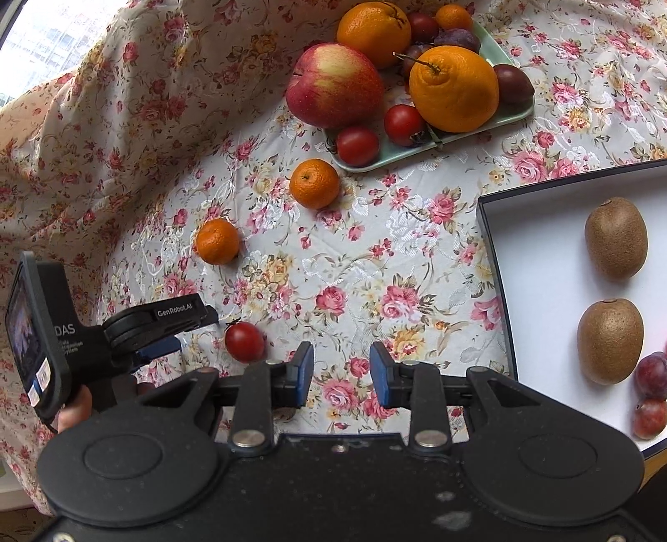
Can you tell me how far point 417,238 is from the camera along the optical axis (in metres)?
0.226

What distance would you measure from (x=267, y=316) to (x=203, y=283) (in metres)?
0.086

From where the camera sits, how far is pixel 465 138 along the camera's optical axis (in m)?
0.221

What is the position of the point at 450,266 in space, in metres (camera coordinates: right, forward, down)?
(0.078, 0.216, -0.005)

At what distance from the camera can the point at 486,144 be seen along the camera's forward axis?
21.4 centimetres

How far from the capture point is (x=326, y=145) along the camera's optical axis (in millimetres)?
247

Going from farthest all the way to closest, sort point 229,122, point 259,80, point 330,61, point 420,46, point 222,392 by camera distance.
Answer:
point 229,122, point 259,80, point 420,46, point 330,61, point 222,392

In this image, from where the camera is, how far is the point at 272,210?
27.5 centimetres

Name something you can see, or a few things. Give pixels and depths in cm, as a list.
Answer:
- red cherry tomato (244, 341): 24.3 cm

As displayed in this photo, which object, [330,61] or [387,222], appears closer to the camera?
[330,61]

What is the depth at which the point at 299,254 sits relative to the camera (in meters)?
0.260

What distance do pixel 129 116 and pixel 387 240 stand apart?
0.288 metres

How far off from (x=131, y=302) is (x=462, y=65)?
0.440 meters

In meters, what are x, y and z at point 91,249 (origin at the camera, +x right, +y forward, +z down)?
(-0.406, 0.383, -0.039)

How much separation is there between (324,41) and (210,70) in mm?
117

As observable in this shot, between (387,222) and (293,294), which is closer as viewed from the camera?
(387,222)

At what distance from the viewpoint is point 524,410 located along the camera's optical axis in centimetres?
6.0

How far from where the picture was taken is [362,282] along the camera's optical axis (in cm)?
23.8
